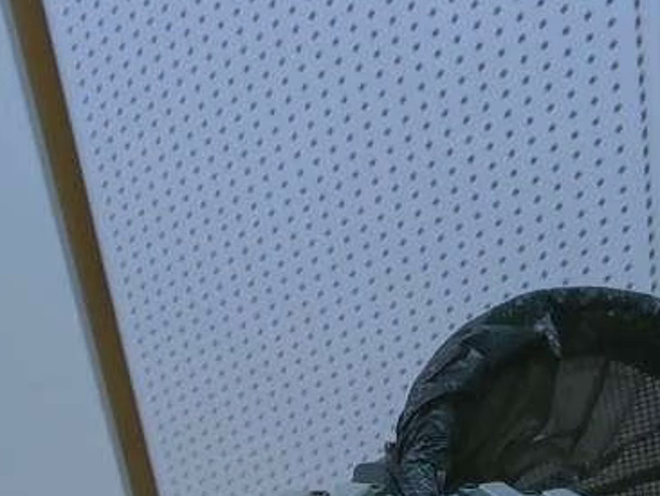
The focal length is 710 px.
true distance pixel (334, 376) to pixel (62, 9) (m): 0.455
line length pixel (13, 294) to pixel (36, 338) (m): 0.056
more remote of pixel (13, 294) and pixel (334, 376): pixel (13, 294)
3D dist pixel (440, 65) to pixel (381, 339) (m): 0.257
